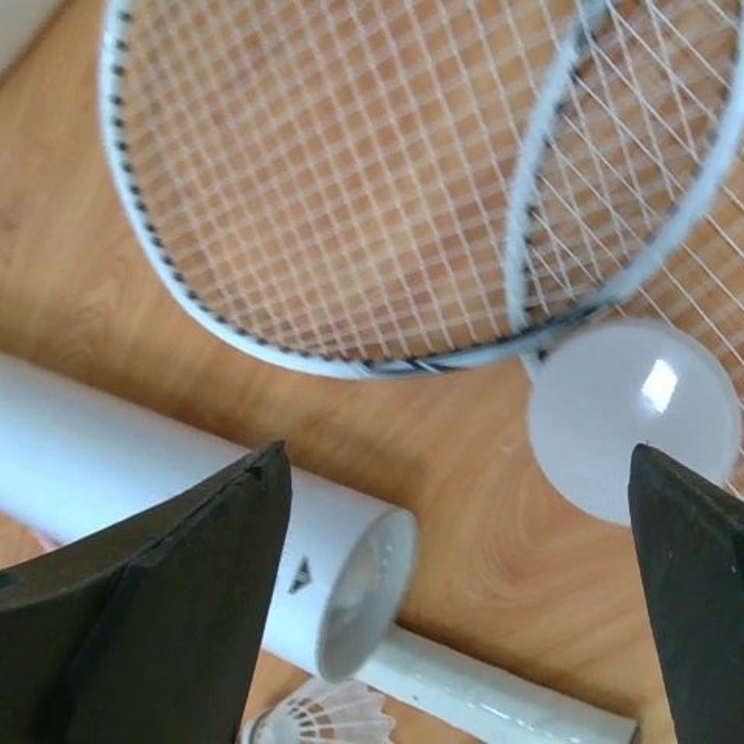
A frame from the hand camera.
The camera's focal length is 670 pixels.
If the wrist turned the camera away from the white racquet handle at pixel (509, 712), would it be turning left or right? left
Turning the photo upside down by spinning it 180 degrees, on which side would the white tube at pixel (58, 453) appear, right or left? right
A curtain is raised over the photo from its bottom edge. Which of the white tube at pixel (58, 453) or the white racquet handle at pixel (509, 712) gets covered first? the white racquet handle
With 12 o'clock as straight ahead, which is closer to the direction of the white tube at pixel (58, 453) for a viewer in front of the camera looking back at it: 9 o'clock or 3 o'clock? 3 o'clock
